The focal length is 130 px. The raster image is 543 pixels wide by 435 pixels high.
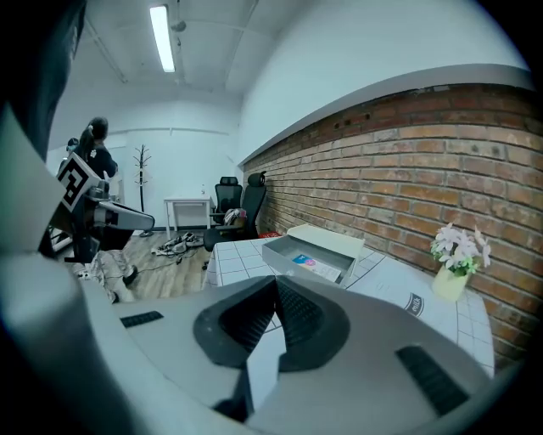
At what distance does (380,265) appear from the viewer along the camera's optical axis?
35.5 centimetres

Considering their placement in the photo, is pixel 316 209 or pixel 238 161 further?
pixel 238 161

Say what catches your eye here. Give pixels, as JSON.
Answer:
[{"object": "strip light", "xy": [162, 38]}]

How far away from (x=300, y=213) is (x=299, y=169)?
0.343m

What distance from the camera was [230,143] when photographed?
253.9 cm

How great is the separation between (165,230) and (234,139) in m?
2.493

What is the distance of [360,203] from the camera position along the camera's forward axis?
0.539 m

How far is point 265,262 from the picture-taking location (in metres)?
0.382

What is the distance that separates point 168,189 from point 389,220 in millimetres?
3193

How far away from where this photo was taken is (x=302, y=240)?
1.317 feet

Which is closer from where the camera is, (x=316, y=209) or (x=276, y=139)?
(x=316, y=209)

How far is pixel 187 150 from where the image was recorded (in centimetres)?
220.8

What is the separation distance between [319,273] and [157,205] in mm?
3109

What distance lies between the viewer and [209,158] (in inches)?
95.43

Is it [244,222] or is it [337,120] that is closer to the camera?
[337,120]

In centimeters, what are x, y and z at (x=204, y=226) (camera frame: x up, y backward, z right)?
(-27.7, -267.3, -151.7)

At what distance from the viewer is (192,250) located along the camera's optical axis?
1785mm

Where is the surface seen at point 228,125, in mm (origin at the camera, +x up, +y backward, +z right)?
(1979, -2443, -977)
